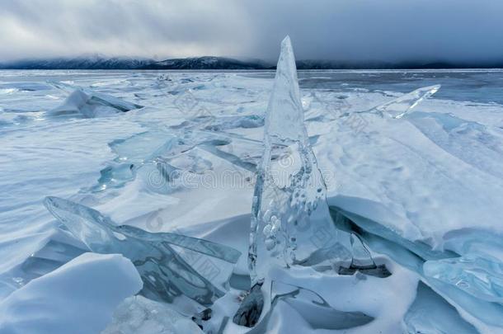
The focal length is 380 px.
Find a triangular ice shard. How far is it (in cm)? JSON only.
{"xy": [288, 183], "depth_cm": 156.3}
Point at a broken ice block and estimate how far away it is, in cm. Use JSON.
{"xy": [149, 255], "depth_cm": 144.3}
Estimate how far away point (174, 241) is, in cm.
146.9
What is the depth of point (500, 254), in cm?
159.6
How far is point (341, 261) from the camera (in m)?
1.560
